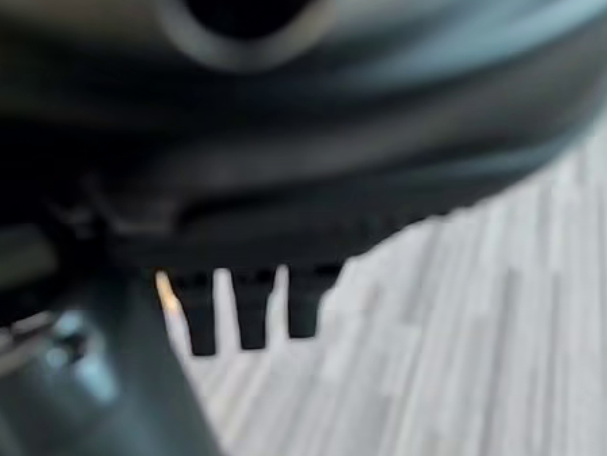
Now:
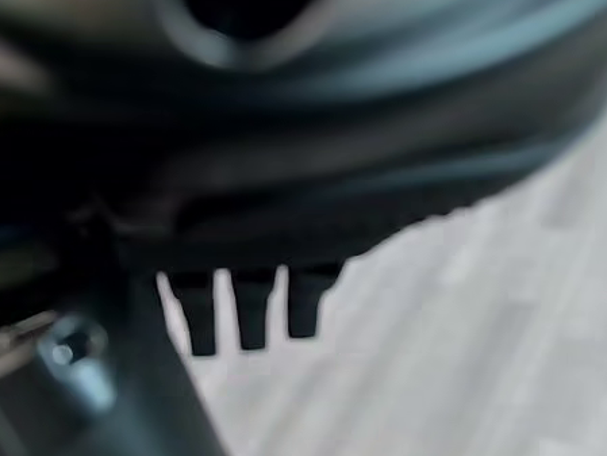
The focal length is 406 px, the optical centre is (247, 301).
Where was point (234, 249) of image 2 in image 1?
on the gripper
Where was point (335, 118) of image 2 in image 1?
on the gripper
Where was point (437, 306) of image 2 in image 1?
[314, 397]
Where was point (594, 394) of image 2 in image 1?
out of view
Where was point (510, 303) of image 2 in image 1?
[377, 386]
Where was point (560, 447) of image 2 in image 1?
out of view
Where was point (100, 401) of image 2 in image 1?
moved
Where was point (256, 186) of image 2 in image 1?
on the gripper
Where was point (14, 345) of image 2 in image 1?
on the gripper
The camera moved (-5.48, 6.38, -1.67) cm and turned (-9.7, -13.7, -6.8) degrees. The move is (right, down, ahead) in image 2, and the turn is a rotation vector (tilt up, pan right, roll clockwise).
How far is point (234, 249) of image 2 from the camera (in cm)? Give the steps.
Match in image 1: it moves with the camera, so can't triangulate
Estimated depth ≈ 6.8 cm
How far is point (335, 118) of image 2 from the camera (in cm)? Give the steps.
Match in image 1: it moves with the camera, so can't triangulate
Estimated depth ≈ 4.8 cm
